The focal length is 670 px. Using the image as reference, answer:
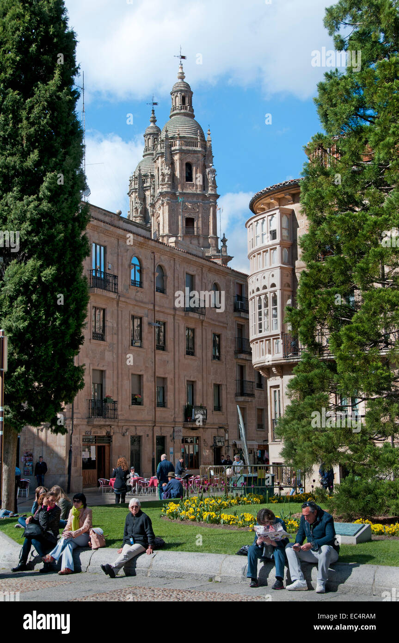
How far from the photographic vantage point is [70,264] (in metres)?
18.7

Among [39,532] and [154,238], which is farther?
[154,238]

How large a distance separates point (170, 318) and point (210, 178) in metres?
33.3

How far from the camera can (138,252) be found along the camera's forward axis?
40.0 m

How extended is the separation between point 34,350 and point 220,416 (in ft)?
96.2

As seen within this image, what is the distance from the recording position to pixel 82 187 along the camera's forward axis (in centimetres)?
1970

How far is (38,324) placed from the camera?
17.9m

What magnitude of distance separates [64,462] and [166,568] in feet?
74.8

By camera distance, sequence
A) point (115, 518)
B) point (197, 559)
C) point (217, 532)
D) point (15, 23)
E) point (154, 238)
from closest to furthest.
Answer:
point (197, 559), point (217, 532), point (115, 518), point (15, 23), point (154, 238)

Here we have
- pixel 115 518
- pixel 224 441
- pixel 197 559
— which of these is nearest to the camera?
pixel 197 559

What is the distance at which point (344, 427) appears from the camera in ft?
49.3

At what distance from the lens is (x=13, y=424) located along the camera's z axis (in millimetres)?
17891

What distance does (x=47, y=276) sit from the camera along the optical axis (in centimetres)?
1786

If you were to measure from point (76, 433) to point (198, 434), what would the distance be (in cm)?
1211

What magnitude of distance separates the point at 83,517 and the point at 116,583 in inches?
79.7

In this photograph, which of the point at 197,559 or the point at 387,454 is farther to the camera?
the point at 387,454

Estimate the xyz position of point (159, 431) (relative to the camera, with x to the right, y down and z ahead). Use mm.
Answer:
(-2355, 6503, 39781)

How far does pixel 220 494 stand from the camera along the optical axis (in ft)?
80.3

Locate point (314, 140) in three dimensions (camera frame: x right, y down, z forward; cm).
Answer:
(291, -459, 1706)

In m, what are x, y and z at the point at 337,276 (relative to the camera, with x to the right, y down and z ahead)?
(3.24, -1.06, 15.75)

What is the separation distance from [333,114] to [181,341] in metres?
27.8

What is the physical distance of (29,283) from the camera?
17.9m

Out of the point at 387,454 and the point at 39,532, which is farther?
the point at 387,454
